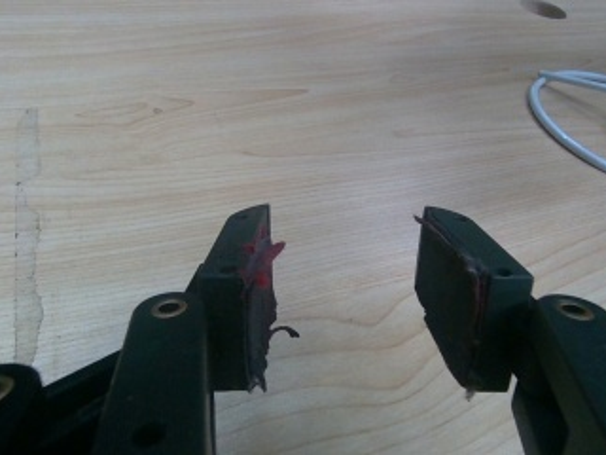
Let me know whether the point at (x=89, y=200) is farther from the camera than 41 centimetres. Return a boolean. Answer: False
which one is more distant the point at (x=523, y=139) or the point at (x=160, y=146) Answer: The point at (x=523, y=139)
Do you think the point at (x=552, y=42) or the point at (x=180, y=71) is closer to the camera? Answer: The point at (x=180, y=71)
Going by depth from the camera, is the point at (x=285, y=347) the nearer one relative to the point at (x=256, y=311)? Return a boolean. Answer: False
